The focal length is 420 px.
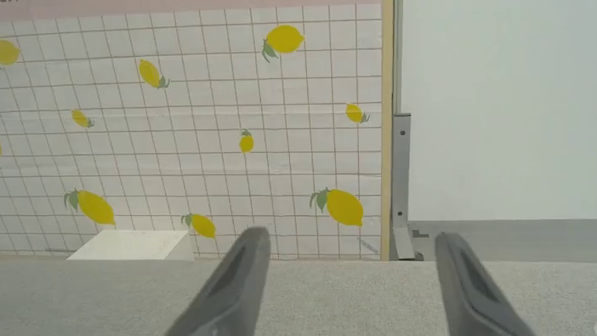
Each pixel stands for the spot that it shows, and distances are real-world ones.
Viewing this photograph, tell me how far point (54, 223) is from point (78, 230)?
0.060 metres

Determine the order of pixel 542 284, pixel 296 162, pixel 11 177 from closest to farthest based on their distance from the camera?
pixel 542 284 → pixel 296 162 → pixel 11 177

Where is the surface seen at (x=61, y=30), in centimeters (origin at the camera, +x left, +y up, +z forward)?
(45.7, 26.5, 86.9)

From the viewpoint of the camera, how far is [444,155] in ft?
3.269

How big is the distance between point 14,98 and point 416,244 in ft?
3.143

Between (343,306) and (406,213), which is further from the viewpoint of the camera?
(406,213)

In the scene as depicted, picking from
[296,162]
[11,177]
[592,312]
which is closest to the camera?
[592,312]

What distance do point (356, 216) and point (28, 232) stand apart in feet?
2.636

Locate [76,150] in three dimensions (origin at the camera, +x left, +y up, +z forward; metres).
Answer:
(0.481, 0.035, 0.958)

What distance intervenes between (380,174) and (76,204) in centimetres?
70.0

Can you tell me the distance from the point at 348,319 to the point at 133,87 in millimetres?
723

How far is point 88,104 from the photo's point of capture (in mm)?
913

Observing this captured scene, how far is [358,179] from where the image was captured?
0.862 meters

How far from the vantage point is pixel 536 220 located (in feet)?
3.299

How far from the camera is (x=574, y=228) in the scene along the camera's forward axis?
1000mm

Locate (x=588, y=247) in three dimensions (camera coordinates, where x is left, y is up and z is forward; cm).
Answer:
(-74.3, -20.3, 99.3)

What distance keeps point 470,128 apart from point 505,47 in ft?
0.618

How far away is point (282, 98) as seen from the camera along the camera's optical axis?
0.836 m

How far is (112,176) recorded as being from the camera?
0.964m

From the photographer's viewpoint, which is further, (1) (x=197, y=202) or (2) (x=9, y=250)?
(2) (x=9, y=250)

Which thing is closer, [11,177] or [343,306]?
[343,306]

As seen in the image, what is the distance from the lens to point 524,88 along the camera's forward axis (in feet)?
3.006

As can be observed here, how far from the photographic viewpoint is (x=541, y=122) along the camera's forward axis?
3.058 feet
